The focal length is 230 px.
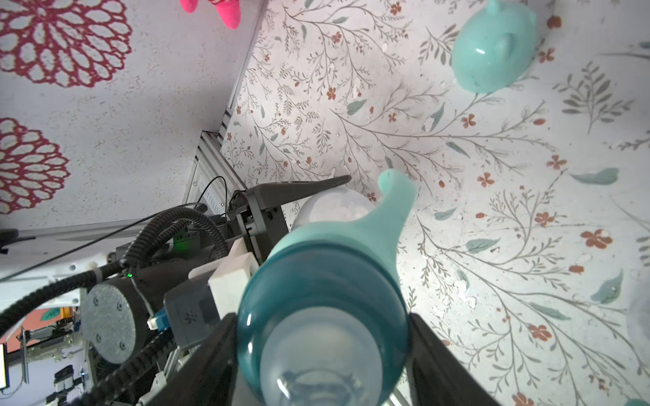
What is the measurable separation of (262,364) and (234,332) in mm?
21

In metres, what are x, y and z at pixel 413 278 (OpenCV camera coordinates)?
(0.117, 0.095, 0.291)

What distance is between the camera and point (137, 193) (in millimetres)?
597

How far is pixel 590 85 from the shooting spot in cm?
19.4

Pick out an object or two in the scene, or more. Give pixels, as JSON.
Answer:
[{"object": "dark teal collar", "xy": [317, 281]}]

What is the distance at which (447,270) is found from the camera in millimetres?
267

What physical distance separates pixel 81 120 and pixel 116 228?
0.286 metres

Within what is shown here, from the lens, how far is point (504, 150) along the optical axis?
0.757 ft

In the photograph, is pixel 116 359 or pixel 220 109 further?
pixel 220 109

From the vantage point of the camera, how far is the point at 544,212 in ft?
0.706

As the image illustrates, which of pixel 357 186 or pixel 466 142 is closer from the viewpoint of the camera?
pixel 466 142

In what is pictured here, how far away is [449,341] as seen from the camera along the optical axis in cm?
26.9

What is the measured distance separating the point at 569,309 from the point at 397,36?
32.7 centimetres

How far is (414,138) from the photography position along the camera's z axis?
0.929 feet

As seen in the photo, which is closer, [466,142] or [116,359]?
[116,359]

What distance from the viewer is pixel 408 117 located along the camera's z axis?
0.286m

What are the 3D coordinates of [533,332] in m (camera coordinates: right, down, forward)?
(0.208, 0.123, 0.224)

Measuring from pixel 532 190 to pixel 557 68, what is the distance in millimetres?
104
